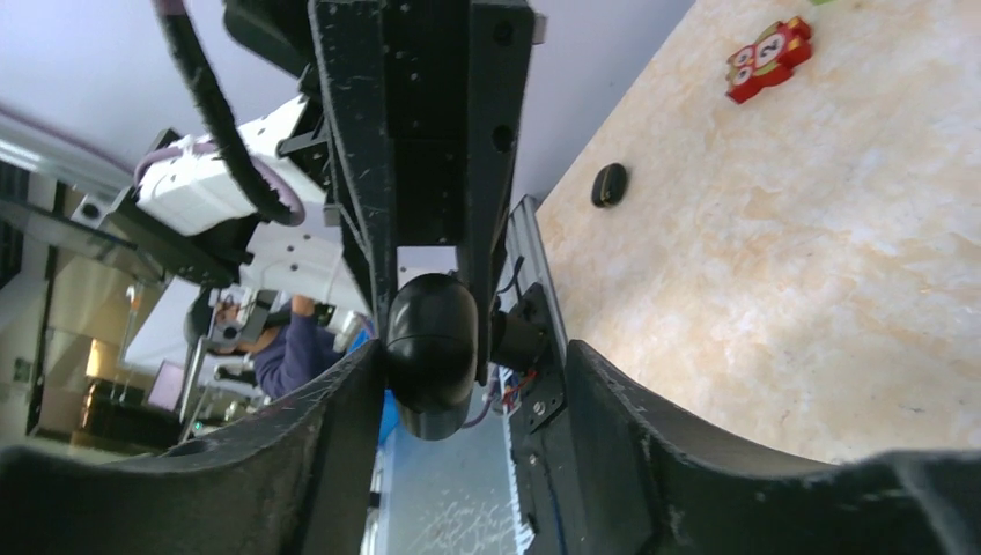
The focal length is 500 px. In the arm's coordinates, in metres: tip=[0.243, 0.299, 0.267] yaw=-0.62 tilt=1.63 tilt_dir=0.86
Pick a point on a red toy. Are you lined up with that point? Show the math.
Red toy: at (765, 63)
Where the gripper would land if lowered straight down: (477, 349)
Error right in the picture ≈ 0.102 m
Error up in the picture ≈ 0.348 m
Picture right, in the arm's axes = (cos(yaw), sin(yaw)) = (cos(-0.62), sin(-0.62)) = (0.814, -0.581)
Picture up, in the arm's axes = (-sin(yaw), cos(yaw)) = (0.581, 0.814)
Move = error right * picture right + error up * picture up = 0.102 * (0.814, -0.581) + 0.348 * (0.581, 0.814) = (0.285, 0.224) m
Goal = tip + move = (0.243, 0.299) + (0.285, 0.224) = (0.528, 0.523) m
Length of the move = sqrt(0.285^2 + 0.224^2) = 0.362 m
Lined up (within 0.02 m)? 0.362 >= 0.02, so no
